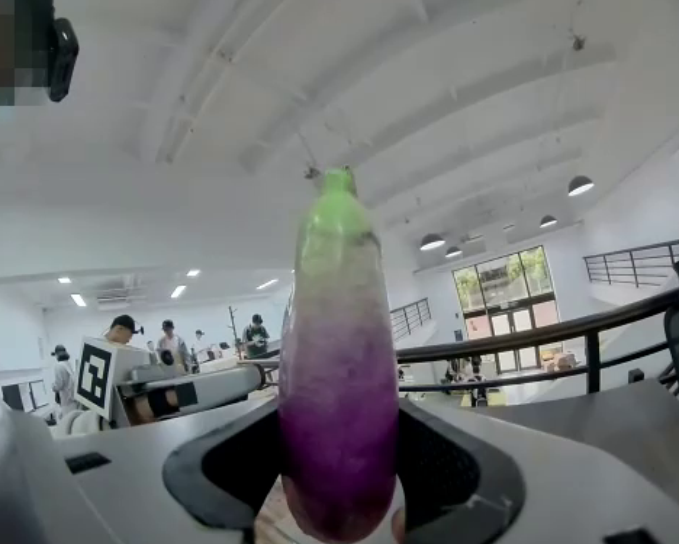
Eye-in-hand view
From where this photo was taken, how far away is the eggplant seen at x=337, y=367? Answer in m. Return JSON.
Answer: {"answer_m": 0.078}
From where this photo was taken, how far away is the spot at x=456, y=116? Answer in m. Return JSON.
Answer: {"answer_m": 3.189}
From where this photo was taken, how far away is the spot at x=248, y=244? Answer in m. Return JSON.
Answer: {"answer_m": 3.135}
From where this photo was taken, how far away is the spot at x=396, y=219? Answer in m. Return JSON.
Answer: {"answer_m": 6.317}
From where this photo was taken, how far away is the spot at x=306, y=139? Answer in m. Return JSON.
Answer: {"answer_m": 3.155}
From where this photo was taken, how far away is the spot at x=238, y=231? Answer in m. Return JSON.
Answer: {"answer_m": 3.027}
